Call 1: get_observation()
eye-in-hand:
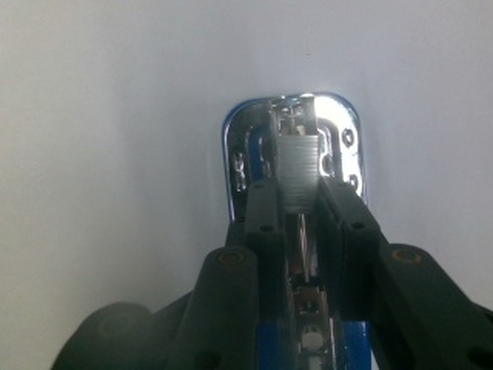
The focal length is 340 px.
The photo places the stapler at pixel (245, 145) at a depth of 13.1 cm.
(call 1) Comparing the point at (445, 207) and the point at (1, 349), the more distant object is the point at (1, 349).
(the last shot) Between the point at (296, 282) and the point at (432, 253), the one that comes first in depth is the point at (296, 282).
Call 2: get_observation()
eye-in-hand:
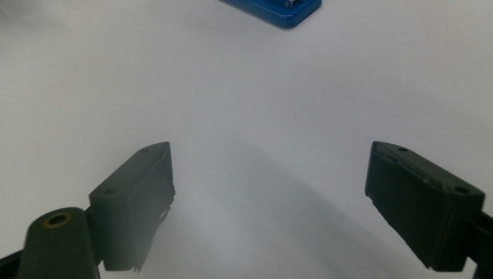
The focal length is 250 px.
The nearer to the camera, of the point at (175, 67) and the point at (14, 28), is the point at (175, 67).
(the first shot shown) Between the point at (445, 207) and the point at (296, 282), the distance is 8.1 cm.
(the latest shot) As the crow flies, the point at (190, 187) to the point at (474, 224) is 13.0 cm.
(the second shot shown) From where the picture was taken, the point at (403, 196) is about 7.7 cm away.
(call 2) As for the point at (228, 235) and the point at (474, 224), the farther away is the point at (228, 235).
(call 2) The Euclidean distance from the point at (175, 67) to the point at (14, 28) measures 20.9 cm.
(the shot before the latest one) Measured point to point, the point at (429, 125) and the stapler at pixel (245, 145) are 7.8 cm apart.
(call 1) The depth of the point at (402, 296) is 5.7 cm.
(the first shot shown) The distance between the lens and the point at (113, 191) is 15.4 cm.
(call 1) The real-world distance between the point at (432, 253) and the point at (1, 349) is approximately 20.1 cm.
